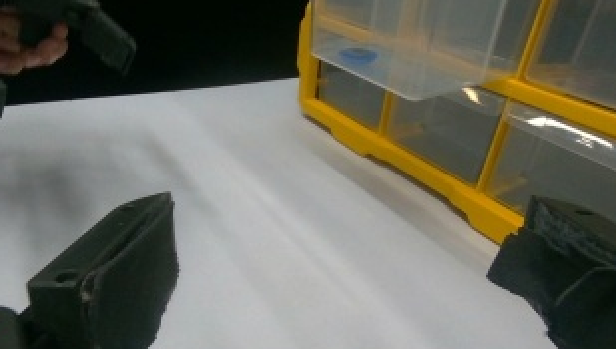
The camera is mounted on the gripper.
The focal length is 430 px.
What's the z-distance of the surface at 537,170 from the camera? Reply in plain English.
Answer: Seen from the camera, the surface at 537,170 lies at a depth of 32 centimeters.
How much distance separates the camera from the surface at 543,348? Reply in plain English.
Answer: From the look of it, the surface at 543,348 is 25 centimeters from the camera.
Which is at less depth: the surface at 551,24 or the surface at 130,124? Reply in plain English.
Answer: In the comparison between the surface at 551,24 and the surface at 130,124, the closer to the camera is the surface at 551,24.
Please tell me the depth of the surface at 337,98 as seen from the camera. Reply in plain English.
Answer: The range from the camera to the surface at 337,98 is 49 centimeters.
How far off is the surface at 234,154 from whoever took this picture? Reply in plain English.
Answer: The surface at 234,154 sits 44 centimeters from the camera.
